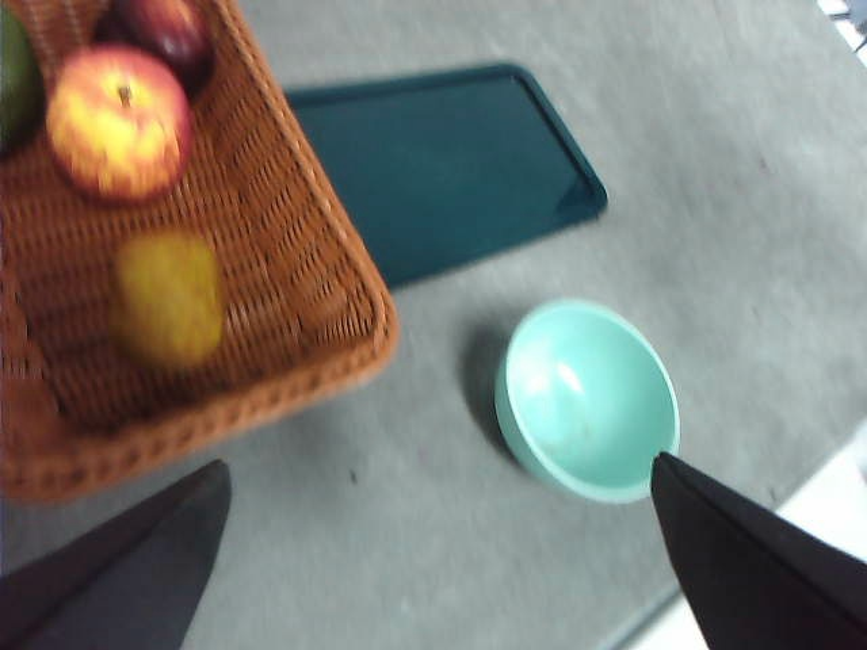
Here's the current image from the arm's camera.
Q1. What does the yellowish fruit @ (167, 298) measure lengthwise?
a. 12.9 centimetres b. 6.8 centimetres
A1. b.

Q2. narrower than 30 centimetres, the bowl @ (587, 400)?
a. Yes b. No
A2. a.

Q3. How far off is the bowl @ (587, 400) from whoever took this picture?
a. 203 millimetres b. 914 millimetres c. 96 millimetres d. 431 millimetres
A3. d.

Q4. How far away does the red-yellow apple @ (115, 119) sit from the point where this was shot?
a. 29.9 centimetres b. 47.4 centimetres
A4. a.

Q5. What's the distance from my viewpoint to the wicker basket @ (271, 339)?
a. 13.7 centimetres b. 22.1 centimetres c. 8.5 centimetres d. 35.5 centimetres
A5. d.

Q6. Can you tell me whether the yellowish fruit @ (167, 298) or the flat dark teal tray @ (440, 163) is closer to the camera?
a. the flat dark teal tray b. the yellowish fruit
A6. b.

